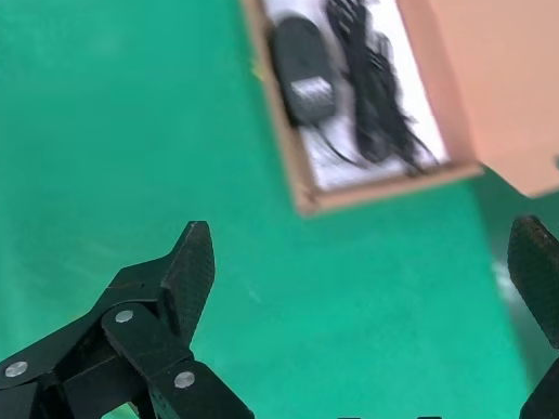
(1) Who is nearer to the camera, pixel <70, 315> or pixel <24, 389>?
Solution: pixel <24, 389>
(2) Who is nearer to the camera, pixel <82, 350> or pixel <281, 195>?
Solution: pixel <82, 350>
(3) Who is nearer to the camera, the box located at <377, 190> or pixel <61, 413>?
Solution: pixel <61, 413>
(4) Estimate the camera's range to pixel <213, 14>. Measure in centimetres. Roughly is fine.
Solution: 45
